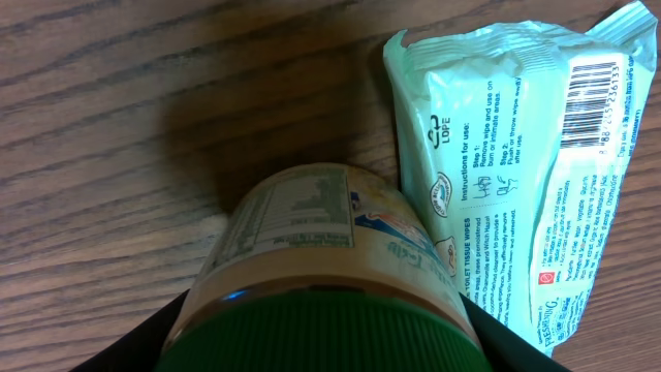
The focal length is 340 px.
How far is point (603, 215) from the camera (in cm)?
10.6
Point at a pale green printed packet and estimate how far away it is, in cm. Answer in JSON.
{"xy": [522, 93], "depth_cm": 8.9}
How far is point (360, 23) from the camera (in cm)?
9.4
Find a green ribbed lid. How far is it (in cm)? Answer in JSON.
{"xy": [294, 331], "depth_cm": 5.3}
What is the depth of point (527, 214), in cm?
10.2
